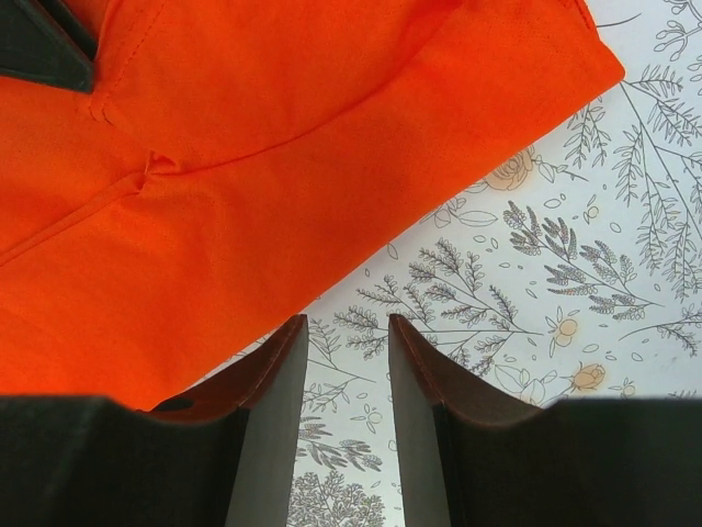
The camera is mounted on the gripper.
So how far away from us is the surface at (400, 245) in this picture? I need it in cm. 23.0 cm.
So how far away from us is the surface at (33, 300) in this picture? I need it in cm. 20.5 cm.
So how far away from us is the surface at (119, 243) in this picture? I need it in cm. 20.1 cm.
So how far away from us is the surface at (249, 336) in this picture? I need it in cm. 21.9 cm.
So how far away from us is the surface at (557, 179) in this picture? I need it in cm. 22.3 cm.
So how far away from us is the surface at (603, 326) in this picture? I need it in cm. 25.1 cm.
